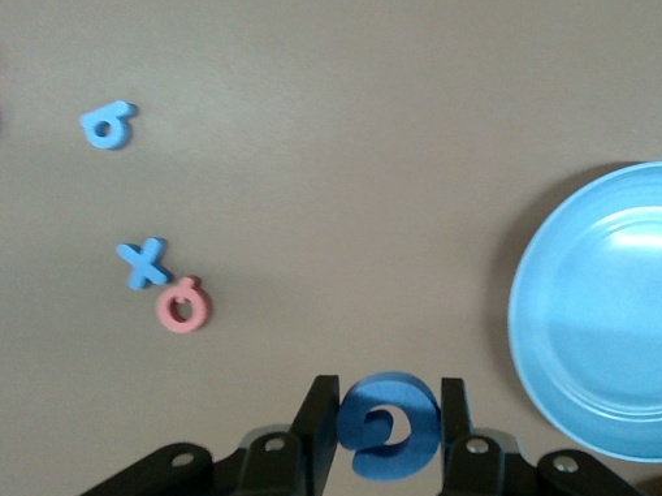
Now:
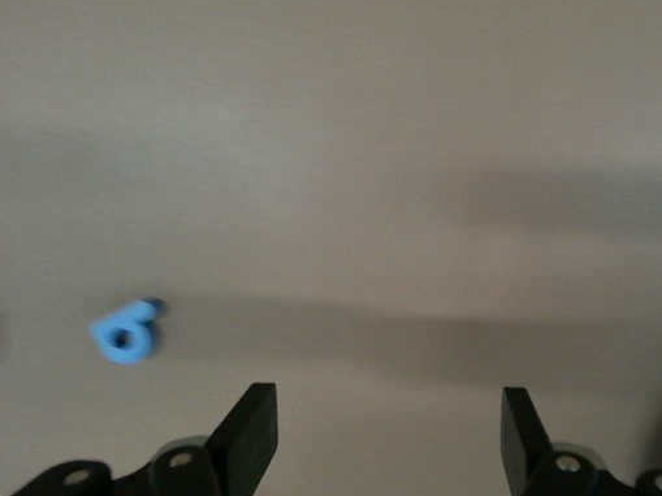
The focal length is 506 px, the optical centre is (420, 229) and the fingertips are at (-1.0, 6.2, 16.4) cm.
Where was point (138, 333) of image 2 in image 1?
[116, 126]
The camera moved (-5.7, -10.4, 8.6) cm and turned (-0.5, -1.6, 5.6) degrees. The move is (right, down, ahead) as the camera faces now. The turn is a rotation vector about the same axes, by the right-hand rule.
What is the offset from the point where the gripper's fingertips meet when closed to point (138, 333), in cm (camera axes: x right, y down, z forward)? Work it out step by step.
Same point in image 1: (116, 126)
Lens distortion: small
Without the rotation = (116, 126) rotated by (0.5, 1.6, -5.6) degrees = (126, 152)
Shift in y = 152 - 333 = -181 px
Pixels from centre = 152 - 229 = -77 px
Depth = (focal length × move down - pixels from centre × move ahead) / shift = (506 × (-10.4) - (-77) × 8.6) / (-181) = (-5262.4 - (-662.2)) / (-181) = -4600.2 / (-181) = 25.4 cm
Right of the camera ≈ -14.3 cm
Down from the camera ≈ 5.3 cm
Offset = (right, down, depth) - fingertips = (-14.3, 5.3, 25.4) - (-1.0, 6.2, 16.4) = (-13.3, -0.9, 9.0) cm
Between the fingers? no
